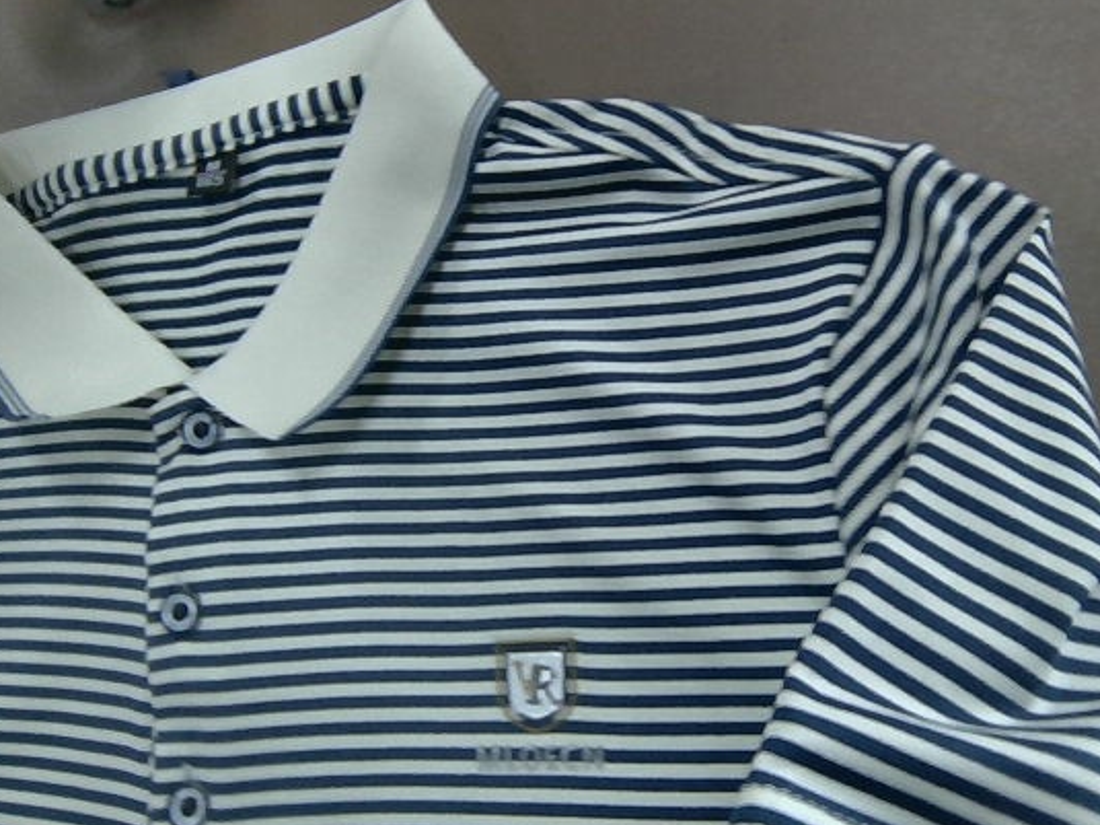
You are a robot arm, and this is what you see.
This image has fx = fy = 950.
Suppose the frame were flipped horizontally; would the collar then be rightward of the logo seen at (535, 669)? yes
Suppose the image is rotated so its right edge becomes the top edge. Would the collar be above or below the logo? below
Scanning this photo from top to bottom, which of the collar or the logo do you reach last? the logo
